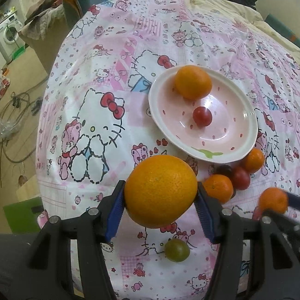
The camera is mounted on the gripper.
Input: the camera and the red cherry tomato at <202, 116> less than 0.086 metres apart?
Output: no
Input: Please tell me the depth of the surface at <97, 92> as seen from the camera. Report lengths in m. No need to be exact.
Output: around 0.19 metres
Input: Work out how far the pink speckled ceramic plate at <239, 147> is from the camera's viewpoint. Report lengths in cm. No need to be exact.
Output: around 19 centimetres
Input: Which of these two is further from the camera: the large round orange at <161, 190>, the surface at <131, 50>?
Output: the surface at <131, 50>
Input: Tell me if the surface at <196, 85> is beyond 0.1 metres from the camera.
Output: yes
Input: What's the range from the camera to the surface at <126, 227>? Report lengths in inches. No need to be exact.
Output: around 6 inches
